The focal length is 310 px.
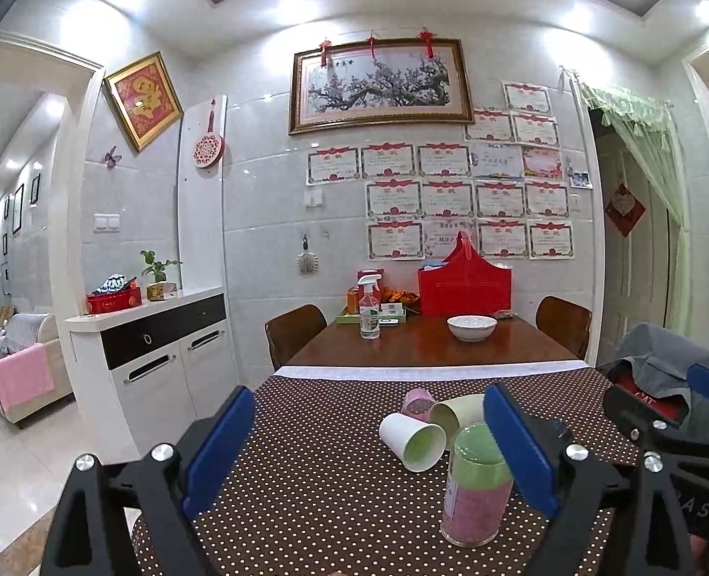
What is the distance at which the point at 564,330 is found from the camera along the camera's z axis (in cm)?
101.8

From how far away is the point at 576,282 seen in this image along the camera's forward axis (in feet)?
4.456

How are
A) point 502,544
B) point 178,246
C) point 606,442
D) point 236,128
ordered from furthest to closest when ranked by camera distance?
point 178,246, point 236,128, point 606,442, point 502,544

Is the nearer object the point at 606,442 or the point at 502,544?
the point at 502,544

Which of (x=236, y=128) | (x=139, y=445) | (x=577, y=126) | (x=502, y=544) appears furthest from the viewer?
(x=236, y=128)

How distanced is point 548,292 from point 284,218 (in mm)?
1458

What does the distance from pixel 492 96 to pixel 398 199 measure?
806mm

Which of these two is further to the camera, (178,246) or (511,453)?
(178,246)

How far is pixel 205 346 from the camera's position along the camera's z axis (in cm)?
147.2

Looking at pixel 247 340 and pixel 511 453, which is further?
pixel 247 340

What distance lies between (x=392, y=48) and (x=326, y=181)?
900mm

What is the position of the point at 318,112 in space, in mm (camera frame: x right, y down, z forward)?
(-205, -957, 1482)

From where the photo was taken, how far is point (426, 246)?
4.880 feet

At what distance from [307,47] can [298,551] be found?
2.136 m

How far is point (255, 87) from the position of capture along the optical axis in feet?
5.022

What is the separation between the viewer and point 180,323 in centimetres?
129.3

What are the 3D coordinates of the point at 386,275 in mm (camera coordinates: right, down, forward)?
(162, -63, 1542)

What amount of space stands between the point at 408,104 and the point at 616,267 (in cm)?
203.2

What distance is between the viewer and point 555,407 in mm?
474

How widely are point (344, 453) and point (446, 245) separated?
48.52 inches

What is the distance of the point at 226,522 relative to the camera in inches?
10.70

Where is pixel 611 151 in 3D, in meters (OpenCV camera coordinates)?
(2.045, -1.150, 1.647)

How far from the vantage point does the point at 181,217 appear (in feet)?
5.512
